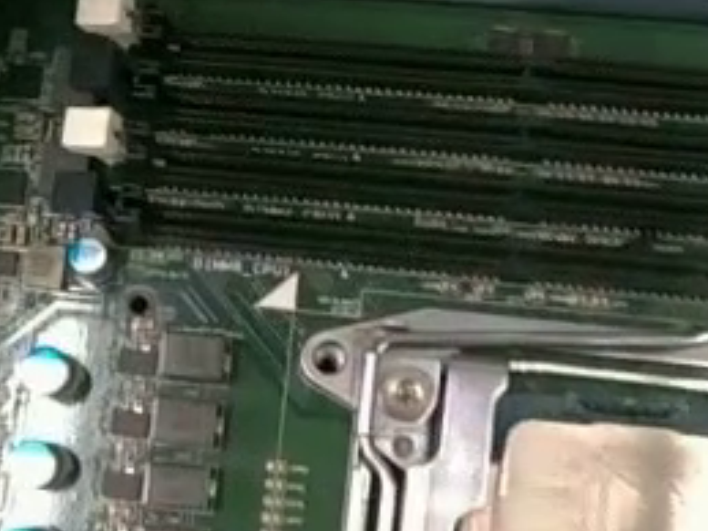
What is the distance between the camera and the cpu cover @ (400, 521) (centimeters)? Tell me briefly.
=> The cpu cover @ (400, 521) is at a depth of 16.7 centimetres.
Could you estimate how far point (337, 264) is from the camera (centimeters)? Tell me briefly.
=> From the lens, point (337, 264) is about 18.0 centimetres away.
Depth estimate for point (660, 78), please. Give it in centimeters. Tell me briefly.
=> The z-distance from the camera to point (660, 78) is 18.8 centimetres.
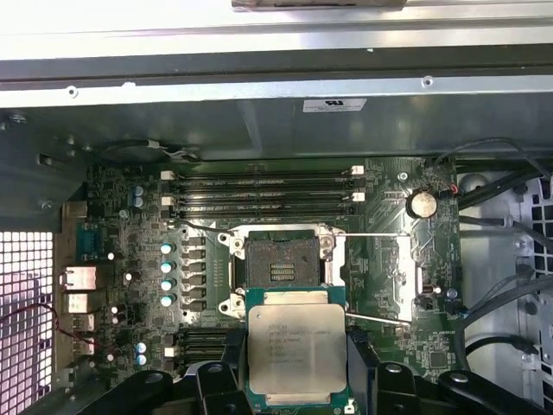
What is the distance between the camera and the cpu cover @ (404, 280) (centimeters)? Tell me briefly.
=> The cpu cover @ (404, 280) is at a depth of 23.2 centimetres.
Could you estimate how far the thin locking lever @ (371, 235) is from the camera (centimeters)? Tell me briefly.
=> From the lens, the thin locking lever @ (371, 235) is about 27.5 centimetres away.
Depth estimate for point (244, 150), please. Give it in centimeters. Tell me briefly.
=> The z-distance from the camera to point (244, 150) is 25.5 centimetres.
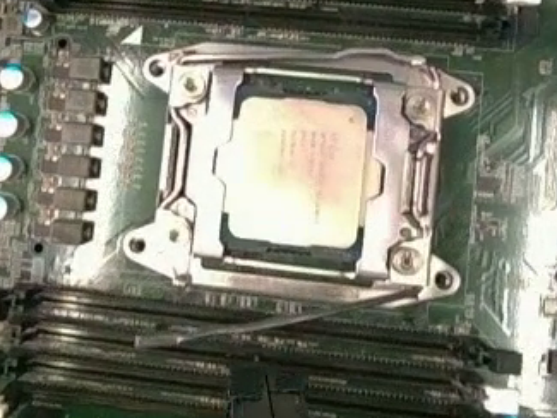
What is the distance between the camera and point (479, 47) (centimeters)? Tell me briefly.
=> Point (479, 47) is at a depth of 21.1 centimetres.
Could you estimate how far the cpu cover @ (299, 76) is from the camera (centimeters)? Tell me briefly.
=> From the lens, the cpu cover @ (299, 76) is about 20.5 centimetres away.
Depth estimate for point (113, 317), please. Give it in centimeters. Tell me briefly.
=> The z-distance from the camera to point (113, 317) is 21.2 centimetres.
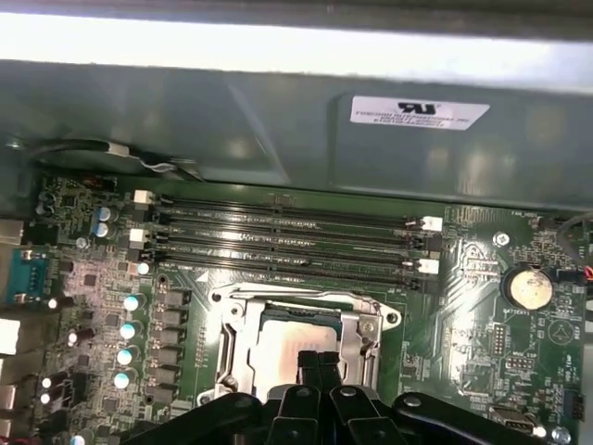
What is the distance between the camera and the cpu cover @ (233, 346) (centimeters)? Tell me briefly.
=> The cpu cover @ (233, 346) is at a depth of 19.4 centimetres.
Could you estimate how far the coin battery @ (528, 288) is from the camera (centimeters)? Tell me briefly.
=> From the lens, the coin battery @ (528, 288) is about 18.1 centimetres away.
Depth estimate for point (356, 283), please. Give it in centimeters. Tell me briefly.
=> The z-distance from the camera to point (356, 283) is 19.4 centimetres.
